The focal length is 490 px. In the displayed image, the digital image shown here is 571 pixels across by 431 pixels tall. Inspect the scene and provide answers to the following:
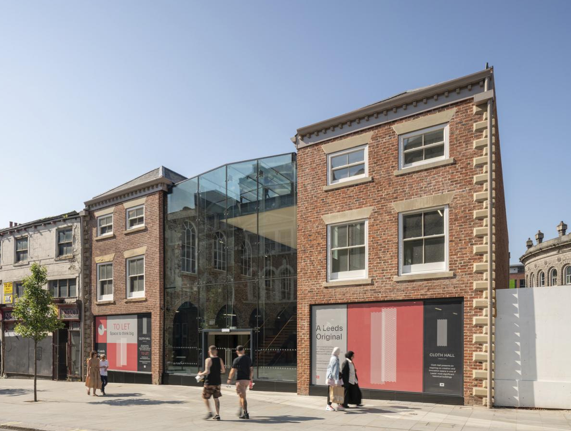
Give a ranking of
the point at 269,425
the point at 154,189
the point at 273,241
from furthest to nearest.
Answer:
the point at 154,189 → the point at 273,241 → the point at 269,425

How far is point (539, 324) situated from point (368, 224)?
5467mm

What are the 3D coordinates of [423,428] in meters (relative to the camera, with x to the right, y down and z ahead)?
(2.96, 4.57, 10.48)

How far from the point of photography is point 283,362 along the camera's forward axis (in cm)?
1740

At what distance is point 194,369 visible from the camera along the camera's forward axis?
20.8m

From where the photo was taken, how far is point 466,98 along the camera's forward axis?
13931 mm

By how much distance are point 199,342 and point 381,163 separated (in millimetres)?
11032

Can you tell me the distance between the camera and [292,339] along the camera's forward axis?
1727 cm

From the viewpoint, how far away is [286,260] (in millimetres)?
18035

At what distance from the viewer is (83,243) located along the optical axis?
25.6 m

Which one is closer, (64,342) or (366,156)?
(366,156)

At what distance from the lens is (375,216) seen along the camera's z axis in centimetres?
1537

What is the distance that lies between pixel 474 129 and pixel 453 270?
13.1ft

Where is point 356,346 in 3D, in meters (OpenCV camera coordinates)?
(2.21, 4.08, 15.29)

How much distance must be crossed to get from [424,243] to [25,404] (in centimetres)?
1437

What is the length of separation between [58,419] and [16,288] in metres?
19.0

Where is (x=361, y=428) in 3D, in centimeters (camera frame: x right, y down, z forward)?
(164, 462, 1060)

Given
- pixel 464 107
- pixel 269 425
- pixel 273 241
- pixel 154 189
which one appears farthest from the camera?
pixel 154 189

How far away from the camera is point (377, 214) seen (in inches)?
604

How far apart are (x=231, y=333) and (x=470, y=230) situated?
10.2m

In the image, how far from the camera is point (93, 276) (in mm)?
25070

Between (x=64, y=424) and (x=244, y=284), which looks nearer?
(x=64, y=424)

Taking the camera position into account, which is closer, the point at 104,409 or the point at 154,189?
the point at 104,409
